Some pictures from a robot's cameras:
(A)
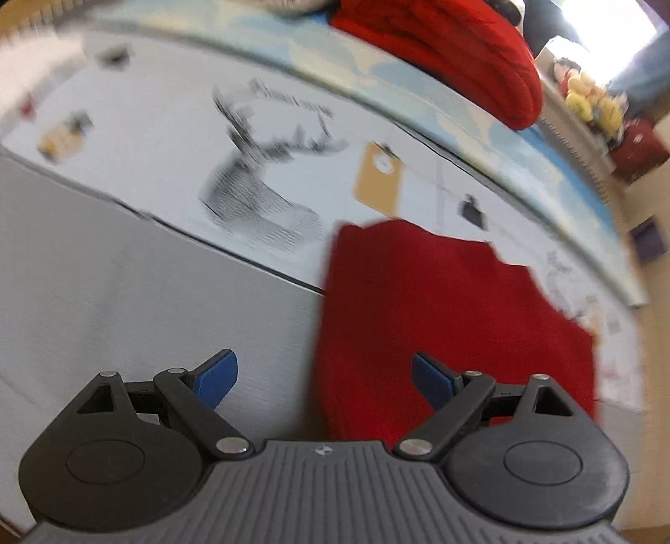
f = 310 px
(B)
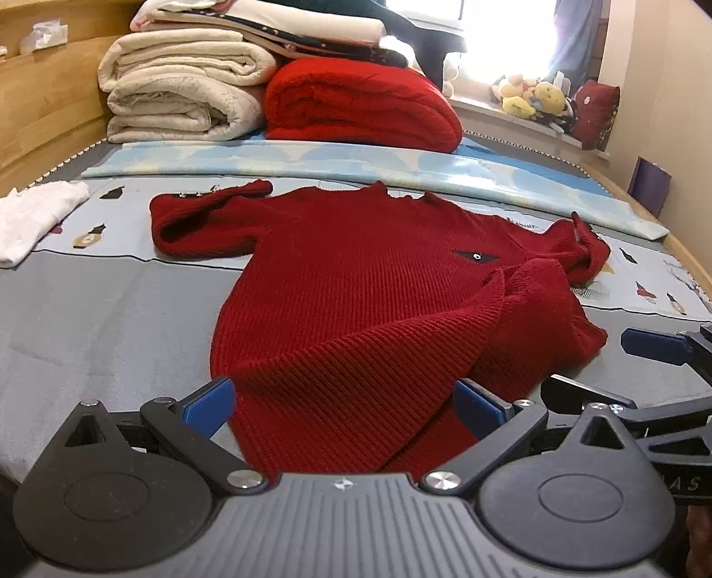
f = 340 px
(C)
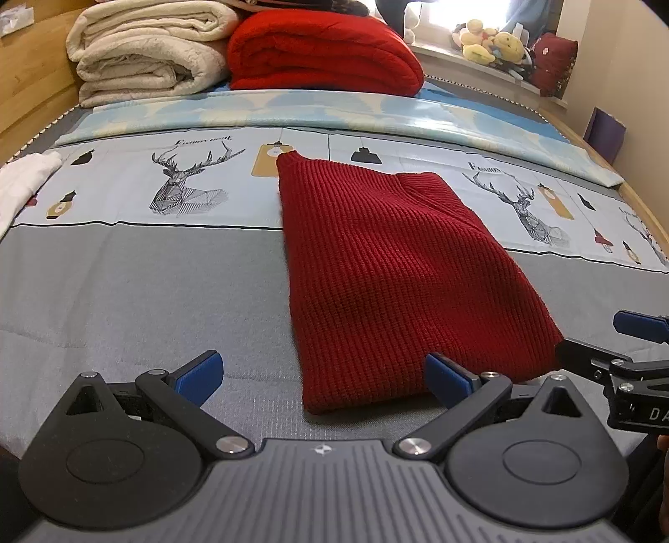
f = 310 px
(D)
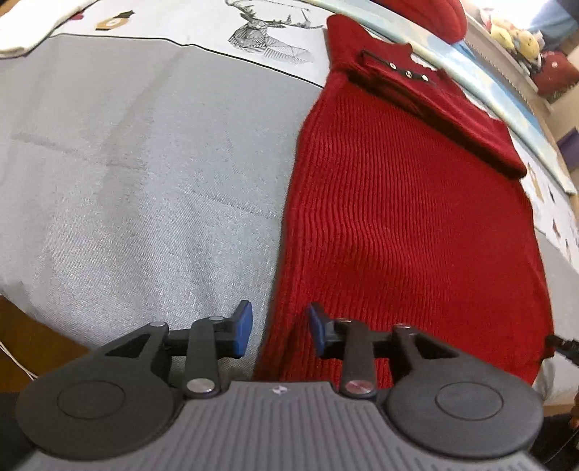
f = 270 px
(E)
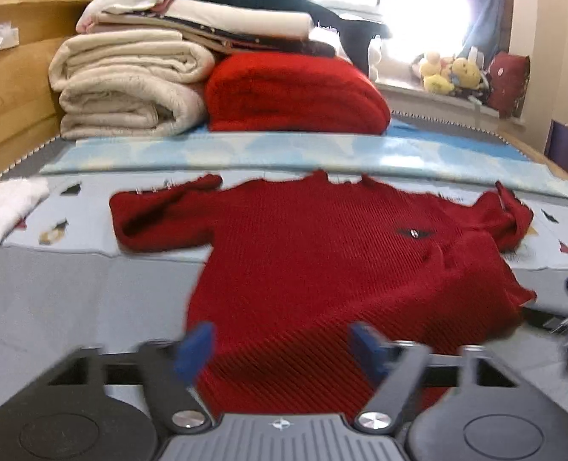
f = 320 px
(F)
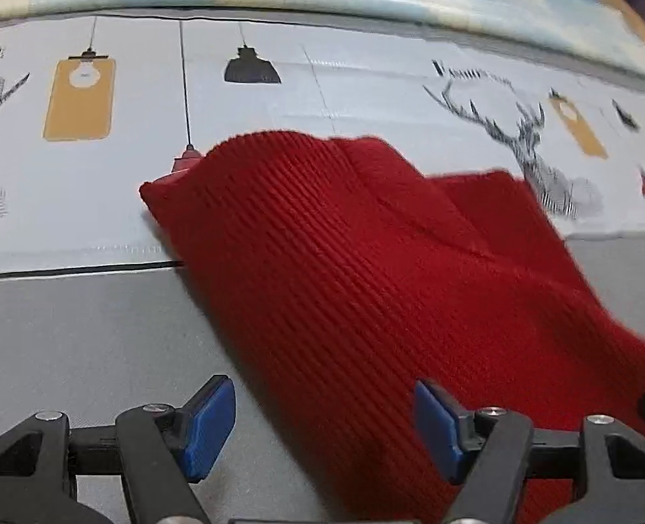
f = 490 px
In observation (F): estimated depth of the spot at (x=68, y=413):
0.263 m
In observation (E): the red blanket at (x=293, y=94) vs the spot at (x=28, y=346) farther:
The red blanket at (x=293, y=94)
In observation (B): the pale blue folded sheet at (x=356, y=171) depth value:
0.748 m
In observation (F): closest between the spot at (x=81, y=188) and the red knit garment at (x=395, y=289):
The red knit garment at (x=395, y=289)
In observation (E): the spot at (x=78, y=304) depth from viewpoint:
0.360 m
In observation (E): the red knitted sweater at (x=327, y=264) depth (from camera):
0.438 m
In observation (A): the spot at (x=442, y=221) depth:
0.411 m
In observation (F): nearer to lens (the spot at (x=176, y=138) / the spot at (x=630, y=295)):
The spot at (x=176, y=138)
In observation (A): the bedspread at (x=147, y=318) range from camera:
0.226 m
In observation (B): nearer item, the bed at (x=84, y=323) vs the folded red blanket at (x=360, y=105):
The bed
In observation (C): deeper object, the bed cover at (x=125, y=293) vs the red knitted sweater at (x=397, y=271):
The bed cover
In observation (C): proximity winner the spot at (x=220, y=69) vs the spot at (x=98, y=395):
The spot at (x=98, y=395)
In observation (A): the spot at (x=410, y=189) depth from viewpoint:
0.408 m
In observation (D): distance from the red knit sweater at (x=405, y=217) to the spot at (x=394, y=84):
0.194 m
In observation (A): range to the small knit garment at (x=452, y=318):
0.313 m
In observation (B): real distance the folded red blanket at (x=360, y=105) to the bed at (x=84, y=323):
0.837 m
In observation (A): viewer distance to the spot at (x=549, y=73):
1.206 m
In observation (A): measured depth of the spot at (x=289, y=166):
0.340 m
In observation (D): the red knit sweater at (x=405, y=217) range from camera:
0.238 m
